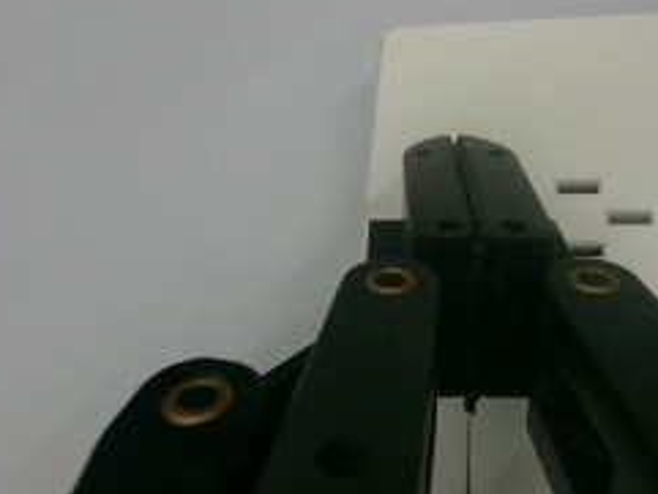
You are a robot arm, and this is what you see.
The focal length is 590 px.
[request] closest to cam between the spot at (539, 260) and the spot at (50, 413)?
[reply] spot at (539, 260)
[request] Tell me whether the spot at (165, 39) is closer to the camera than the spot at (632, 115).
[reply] nope
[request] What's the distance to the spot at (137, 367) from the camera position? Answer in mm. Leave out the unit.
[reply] 150
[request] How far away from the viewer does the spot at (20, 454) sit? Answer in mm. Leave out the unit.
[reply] 151
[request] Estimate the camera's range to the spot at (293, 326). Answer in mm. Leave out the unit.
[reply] 143
